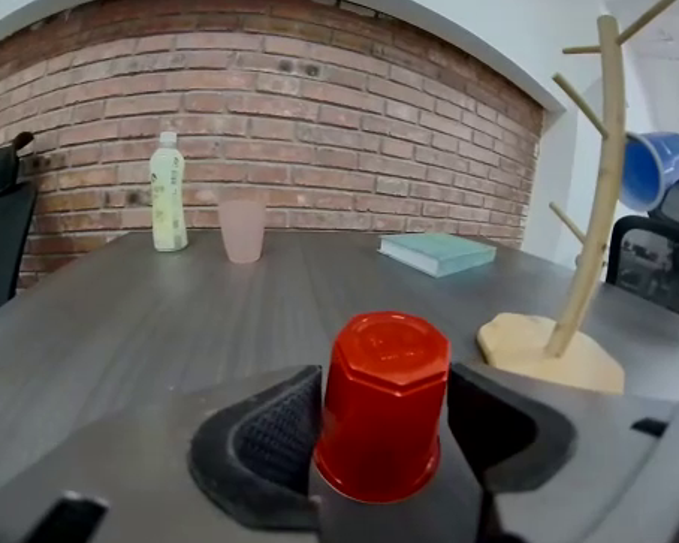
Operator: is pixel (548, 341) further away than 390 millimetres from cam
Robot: no
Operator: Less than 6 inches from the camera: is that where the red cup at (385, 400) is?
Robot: yes
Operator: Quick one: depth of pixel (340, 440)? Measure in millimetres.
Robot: around 102 millimetres
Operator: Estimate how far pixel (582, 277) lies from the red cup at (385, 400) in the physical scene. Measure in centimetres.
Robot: around 19.1 centimetres
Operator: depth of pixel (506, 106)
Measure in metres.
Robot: around 0.618 metres
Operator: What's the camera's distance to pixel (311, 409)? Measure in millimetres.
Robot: around 102 millimetres
